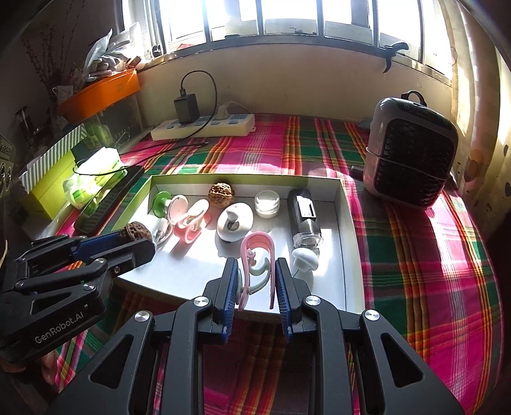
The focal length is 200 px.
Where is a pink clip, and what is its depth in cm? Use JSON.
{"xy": [258, 239], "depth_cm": 12.4}
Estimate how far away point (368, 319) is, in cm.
6.1
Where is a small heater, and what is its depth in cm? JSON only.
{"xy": [412, 146], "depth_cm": 15.1}
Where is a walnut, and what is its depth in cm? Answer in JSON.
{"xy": [220, 196], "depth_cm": 21.2}
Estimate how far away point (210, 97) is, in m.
0.451
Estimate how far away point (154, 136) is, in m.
0.418
